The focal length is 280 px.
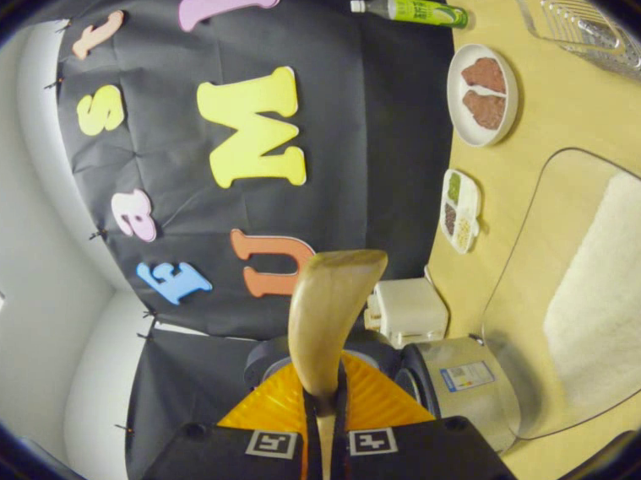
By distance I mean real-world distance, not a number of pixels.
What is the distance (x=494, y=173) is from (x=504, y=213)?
0.08 metres

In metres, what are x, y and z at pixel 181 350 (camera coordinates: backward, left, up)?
(-1.057, 0.647, -0.587)

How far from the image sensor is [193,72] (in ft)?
1.81

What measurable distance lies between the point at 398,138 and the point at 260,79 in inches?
15.17

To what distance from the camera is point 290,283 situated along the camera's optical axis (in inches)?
36.15

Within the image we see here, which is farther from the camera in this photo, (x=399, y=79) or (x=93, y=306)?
(x=93, y=306)

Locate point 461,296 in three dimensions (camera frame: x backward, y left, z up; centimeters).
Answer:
(-56.6, -33.2, -14.9)

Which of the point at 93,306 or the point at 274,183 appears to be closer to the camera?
the point at 274,183

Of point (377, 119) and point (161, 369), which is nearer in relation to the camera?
point (377, 119)

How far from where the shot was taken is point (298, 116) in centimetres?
61.6

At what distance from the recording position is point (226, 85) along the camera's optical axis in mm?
578

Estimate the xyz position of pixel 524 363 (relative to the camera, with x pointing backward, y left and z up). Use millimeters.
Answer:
(-278, -307, -205)

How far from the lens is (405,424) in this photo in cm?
6.3

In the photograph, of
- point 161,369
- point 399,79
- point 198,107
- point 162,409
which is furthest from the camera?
point 161,369

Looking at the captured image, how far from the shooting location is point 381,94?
54.8 cm

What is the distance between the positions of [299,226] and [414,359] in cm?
56.7

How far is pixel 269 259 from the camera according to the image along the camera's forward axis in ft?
2.89

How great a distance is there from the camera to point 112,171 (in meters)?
0.75

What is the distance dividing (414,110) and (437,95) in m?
0.08

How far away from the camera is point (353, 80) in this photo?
21.14 inches

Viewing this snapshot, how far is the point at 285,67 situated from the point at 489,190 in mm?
552

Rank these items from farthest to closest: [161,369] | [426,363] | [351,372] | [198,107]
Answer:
[161,369] → [198,107] → [426,363] → [351,372]

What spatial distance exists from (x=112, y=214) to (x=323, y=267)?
1141 millimetres
